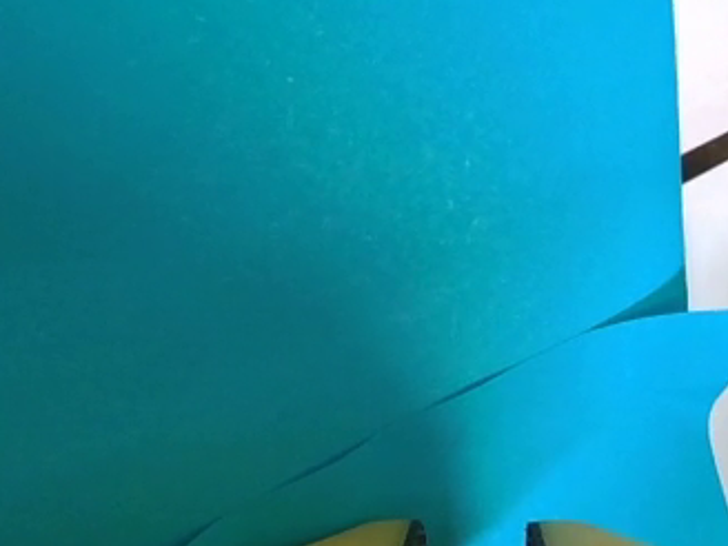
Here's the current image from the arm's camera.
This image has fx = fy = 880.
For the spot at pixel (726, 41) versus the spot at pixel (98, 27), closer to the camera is the spot at pixel (98, 27).
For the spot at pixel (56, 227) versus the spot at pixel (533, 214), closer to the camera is the spot at pixel (56, 227).
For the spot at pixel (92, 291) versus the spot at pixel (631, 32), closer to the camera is the spot at pixel (92, 291).
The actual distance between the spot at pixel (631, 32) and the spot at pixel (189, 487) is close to 3 inches.
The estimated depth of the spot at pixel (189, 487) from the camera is 3 inches.
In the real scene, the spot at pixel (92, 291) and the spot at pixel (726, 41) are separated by 3 inches, point to point.
